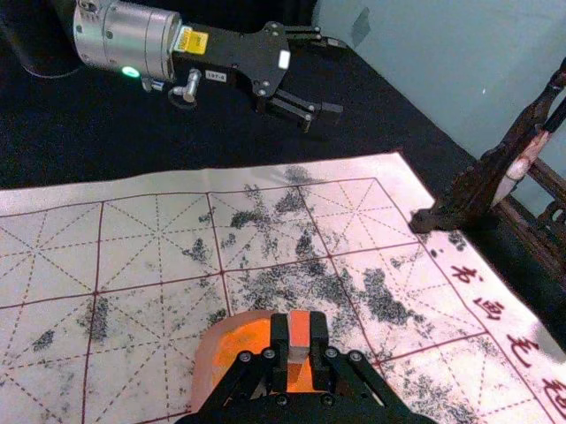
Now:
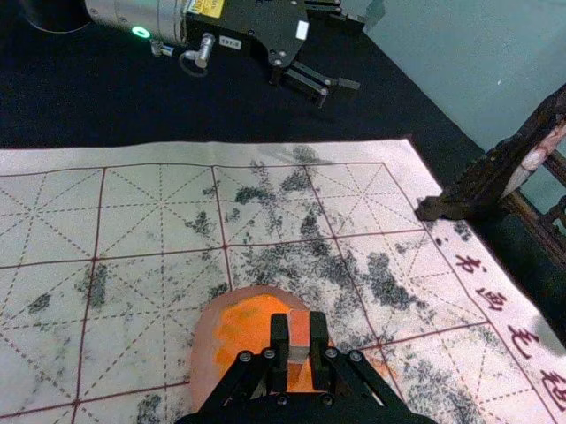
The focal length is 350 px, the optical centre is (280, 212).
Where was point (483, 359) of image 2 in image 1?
[483, 371]
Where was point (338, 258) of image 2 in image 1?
[334, 276]
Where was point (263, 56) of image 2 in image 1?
[248, 86]
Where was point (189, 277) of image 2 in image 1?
[188, 305]
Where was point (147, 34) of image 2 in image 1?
[136, 74]
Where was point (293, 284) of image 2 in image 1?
[290, 306]
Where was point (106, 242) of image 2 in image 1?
[106, 275]
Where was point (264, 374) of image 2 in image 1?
on the gripper
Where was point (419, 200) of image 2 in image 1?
[412, 213]
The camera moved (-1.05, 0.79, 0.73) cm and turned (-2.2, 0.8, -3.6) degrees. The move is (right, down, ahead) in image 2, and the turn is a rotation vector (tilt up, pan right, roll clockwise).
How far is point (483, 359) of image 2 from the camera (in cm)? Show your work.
In image 1: (483, 371)
Lens distortion: small
Corrected for the turn = (483, 371) rotated by (2.2, -0.8, 3.6) degrees = (463, 366)
Shift in x = 463 - 483 = -20 px
Pixels from centre = 463 - 280 = 183 px
Depth = (focal length * move right - pixels from centre * move ahead) / shift = (350 * (-1.05) - 183 * 0.73) / (-20) = (-367.5 - 133.59) / (-20) = -501.09 / (-20) = 25.1 cm
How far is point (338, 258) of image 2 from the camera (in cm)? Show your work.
In image 1: (334, 276)
Lens distortion: small
Corrected for the turn = (334, 276) rotated by (2.2, -0.8, 3.6) degrees = (325, 265)
Shift in x = 325 - 338 = -13 px
Pixels from centre = 325 - 280 = 45 px
Depth = (focal length * move right - pixels from centre * move ahead) / shift = (350 * (-1.05) - 45 * 0.73) / (-13) = (-367.5 - 32.85) / (-13) = -400.35 / (-13) = 30.8 cm
